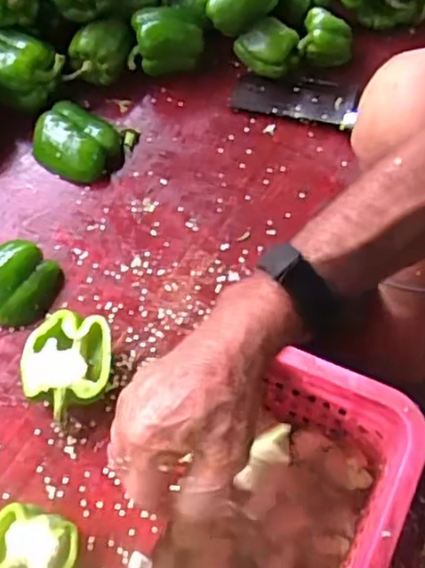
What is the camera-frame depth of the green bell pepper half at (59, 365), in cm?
56.0
